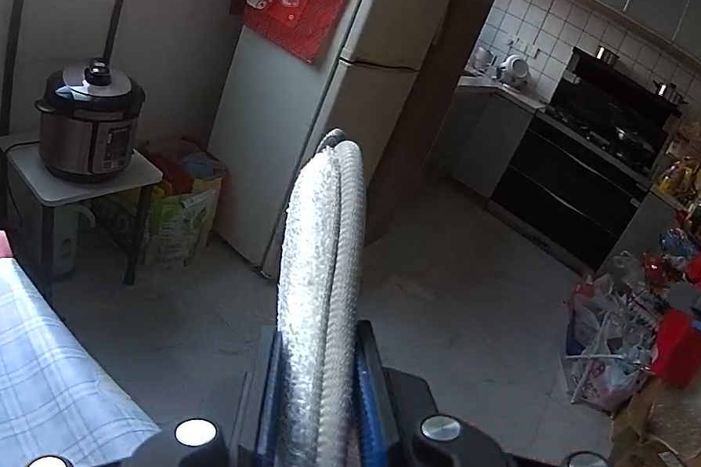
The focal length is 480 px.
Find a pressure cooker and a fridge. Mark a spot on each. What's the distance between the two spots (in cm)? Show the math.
Pressure cooker: at (88, 106), depth ≈ 104.8 cm
Fridge: at (280, 103), depth ≈ 155.8 cm
Difference across the image ≈ 44.5 cm
Depth difference = 155.8 − 104.8 = 51.0 cm
Straight-line distance = √(difference across the image² + depth difference²) = √(44.5² + 51.0²) = 67.7 cm
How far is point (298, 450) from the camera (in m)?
0.09
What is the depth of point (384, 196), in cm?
211.4
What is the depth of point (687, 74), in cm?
254.6
